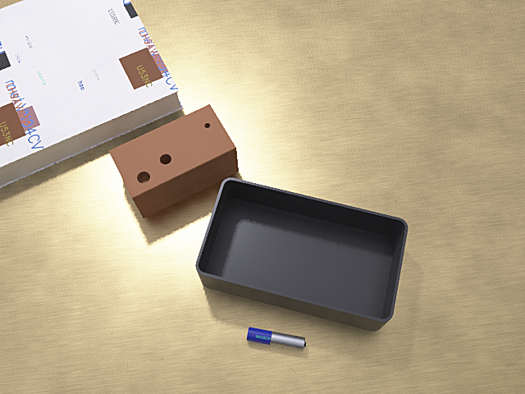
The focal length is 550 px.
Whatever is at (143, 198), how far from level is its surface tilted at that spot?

approx. 89°

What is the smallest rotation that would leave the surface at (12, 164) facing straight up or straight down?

approx. 89°

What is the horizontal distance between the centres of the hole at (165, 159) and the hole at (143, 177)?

approx. 2cm

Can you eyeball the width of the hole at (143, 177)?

approx. 1cm

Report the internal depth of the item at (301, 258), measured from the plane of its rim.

approx. 4cm

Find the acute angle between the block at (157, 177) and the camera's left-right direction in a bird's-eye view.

approx. 29°

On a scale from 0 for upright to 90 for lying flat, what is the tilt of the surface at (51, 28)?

approx. 90°

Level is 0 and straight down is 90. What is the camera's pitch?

approx. 67°

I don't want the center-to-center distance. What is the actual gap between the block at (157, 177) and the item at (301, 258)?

approx. 2cm

